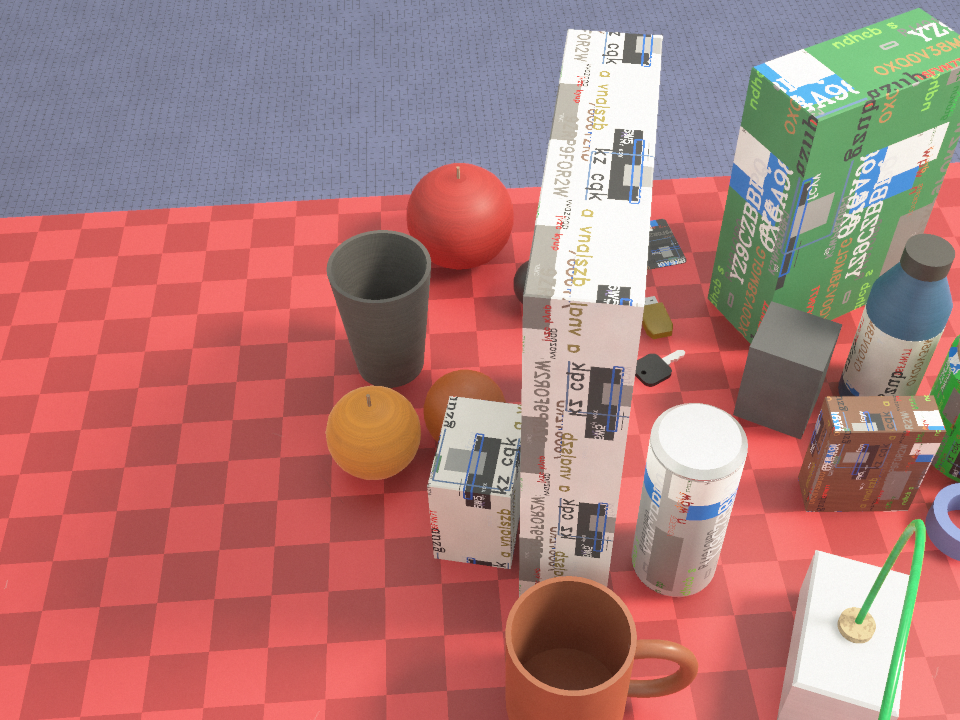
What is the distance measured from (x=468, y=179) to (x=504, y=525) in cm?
29.4

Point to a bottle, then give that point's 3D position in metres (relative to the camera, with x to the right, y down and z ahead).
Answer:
(901, 322), at (0.269, -0.024, 0.712)

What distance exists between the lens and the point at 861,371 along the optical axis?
0.76 m

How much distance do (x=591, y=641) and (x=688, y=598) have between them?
7.8 centimetres

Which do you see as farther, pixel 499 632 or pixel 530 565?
pixel 499 632

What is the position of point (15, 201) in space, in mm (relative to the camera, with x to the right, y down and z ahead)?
(-905, -309, 2173)

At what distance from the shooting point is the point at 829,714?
0.61 m

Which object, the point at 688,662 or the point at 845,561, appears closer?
the point at 688,662

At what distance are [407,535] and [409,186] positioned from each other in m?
1.52

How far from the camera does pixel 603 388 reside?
0.50 m

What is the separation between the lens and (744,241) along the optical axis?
0.79m

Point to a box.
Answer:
(870,453)

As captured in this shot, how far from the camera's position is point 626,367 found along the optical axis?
490mm

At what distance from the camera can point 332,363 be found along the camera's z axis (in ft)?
2.72

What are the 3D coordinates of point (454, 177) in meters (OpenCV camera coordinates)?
(-0.019, -0.138, 0.846)

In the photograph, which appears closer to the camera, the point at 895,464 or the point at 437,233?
the point at 895,464

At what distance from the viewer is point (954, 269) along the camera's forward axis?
2.888 ft

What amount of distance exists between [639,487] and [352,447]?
0.637 ft

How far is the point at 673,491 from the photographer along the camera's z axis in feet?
2.01
